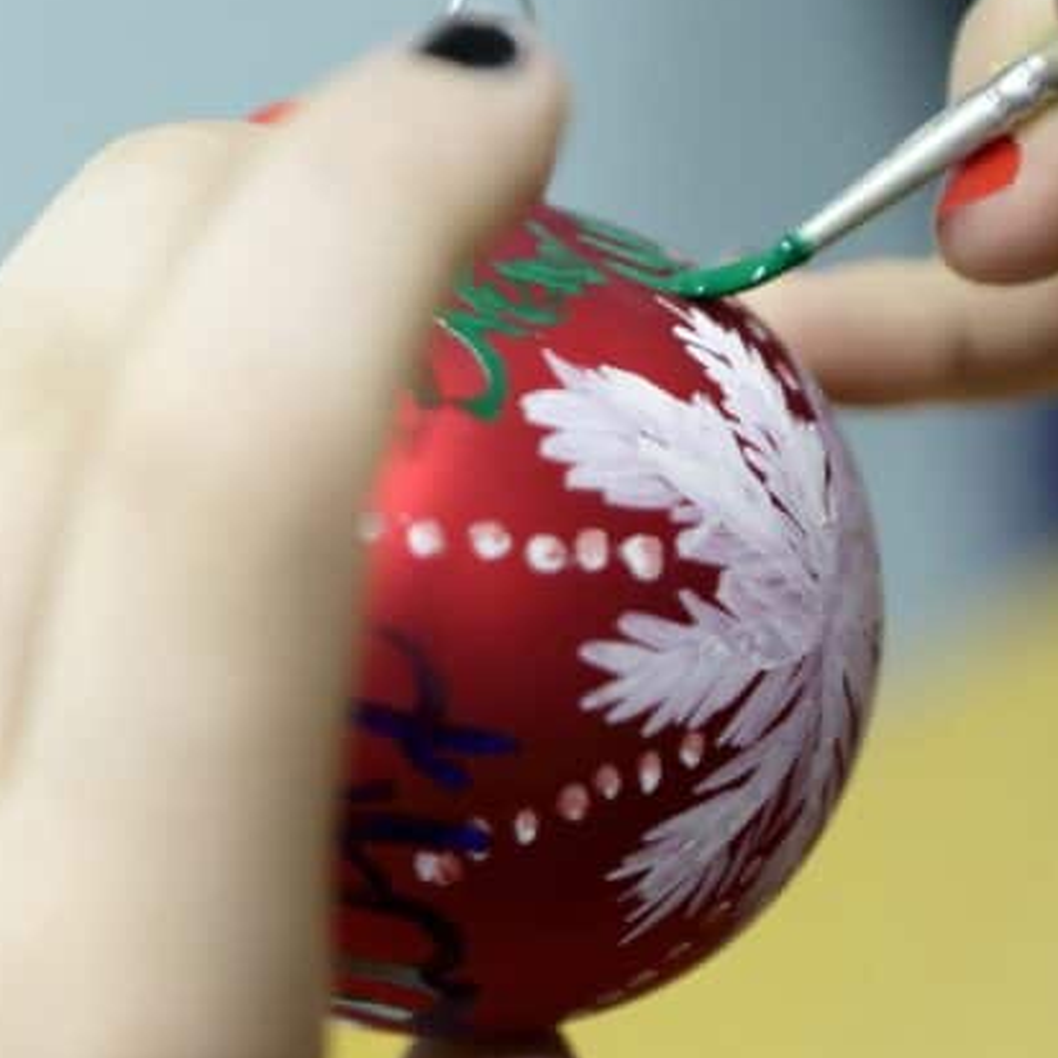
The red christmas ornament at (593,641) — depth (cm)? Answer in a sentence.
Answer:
Along the camera's viewing axis, the red christmas ornament at (593,641) is 33.0 cm out.
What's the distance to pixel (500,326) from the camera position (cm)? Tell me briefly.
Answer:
Pixel (500,326) sits 33.8 cm from the camera.
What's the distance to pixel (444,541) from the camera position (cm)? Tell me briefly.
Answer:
The camera's distance to pixel (444,541) comes out to 32.8 cm.
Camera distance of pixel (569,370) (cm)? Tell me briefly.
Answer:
Pixel (569,370) sits 33.7 cm from the camera.
